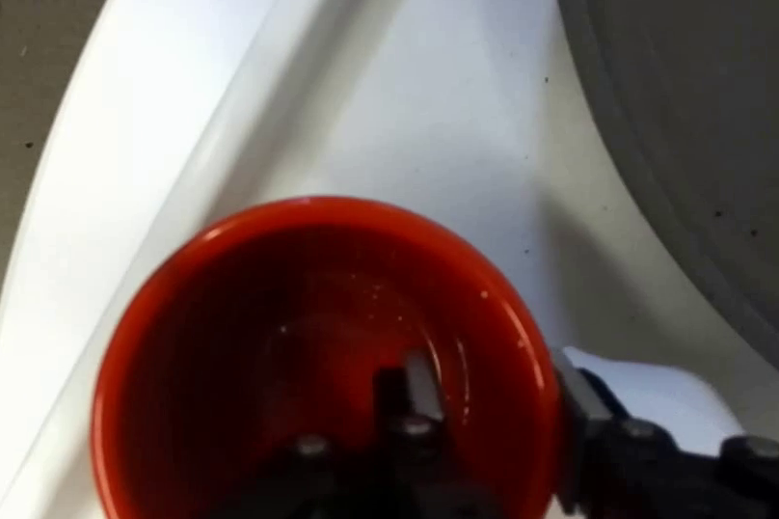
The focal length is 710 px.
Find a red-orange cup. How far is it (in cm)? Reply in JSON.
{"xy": [321, 286], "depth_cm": 19.3}
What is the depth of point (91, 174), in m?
0.225
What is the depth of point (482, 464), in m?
0.118
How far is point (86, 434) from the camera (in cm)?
20.2
